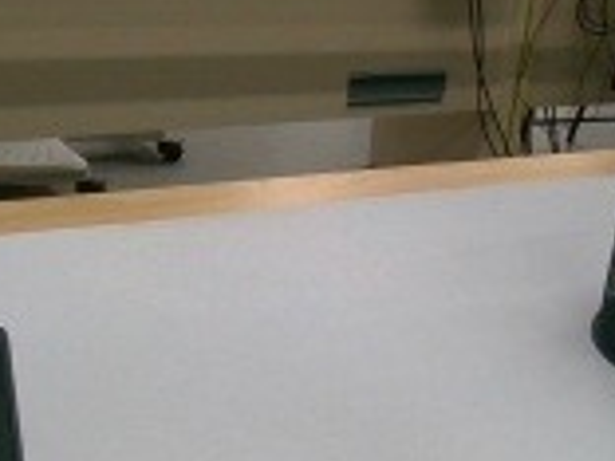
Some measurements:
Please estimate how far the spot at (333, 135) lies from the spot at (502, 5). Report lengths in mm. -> It's about 929 mm.
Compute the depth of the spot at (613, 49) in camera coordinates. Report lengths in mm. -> It's roughly 1787 mm from the lens.
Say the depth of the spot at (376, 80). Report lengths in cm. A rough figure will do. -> I'd say 164 cm.
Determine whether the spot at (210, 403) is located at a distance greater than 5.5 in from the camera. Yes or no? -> Yes.
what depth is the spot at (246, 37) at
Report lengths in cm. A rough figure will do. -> That's 151 cm.
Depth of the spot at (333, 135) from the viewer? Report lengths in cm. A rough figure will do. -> Around 253 cm.
